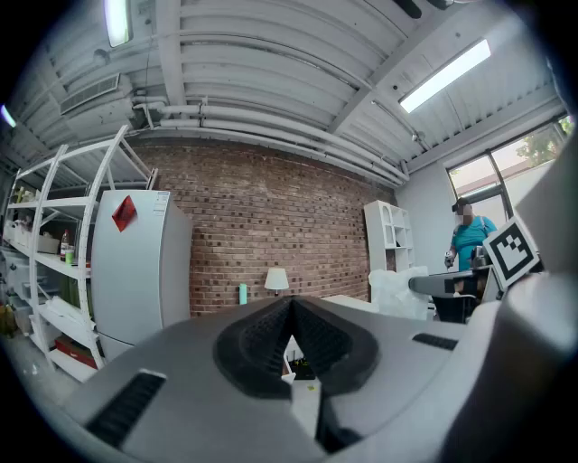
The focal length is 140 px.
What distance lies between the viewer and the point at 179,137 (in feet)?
3.663

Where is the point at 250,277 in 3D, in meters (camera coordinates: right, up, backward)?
(-0.360, -0.412, -1.190)

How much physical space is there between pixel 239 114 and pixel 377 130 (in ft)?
6.293

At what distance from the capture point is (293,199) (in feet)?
4.949

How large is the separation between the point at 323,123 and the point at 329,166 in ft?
2.006

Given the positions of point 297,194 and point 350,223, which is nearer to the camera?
point 297,194

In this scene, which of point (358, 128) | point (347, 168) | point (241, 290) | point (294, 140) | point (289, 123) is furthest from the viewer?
point (347, 168)

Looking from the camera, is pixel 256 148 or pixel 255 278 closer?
pixel 255 278

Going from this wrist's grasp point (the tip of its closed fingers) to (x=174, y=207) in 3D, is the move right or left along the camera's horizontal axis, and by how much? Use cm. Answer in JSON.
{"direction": "left", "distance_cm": 67.6}

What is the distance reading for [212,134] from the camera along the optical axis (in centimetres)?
122.4

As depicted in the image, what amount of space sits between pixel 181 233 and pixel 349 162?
2.233 meters

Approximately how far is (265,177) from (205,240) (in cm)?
89.4

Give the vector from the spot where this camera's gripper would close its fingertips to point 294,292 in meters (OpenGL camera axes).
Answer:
(0.043, -0.559, -1.206)

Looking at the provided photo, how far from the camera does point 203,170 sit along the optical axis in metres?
1.183

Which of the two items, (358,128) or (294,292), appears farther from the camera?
(358,128)

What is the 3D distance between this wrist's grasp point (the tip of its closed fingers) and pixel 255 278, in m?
1.203

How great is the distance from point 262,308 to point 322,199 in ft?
5.588

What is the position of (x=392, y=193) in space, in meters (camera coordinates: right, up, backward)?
(2.195, 0.823, -2.460)

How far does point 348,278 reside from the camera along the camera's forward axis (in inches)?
62.61

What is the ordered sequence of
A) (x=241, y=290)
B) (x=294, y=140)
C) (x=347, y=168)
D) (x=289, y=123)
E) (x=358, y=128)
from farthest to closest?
(x=347, y=168) → (x=358, y=128) → (x=294, y=140) → (x=289, y=123) → (x=241, y=290)

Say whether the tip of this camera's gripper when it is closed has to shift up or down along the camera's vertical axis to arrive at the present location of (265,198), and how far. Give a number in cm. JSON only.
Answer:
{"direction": "up", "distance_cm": 40.7}

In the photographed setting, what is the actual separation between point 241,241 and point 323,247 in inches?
35.48

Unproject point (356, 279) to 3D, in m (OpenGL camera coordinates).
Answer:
(0.874, -0.627, -1.637)

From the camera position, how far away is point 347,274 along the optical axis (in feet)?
5.245

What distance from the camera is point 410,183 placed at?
7.079 ft

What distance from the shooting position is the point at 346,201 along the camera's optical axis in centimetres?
182.5

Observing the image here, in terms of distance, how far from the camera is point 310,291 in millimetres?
1377
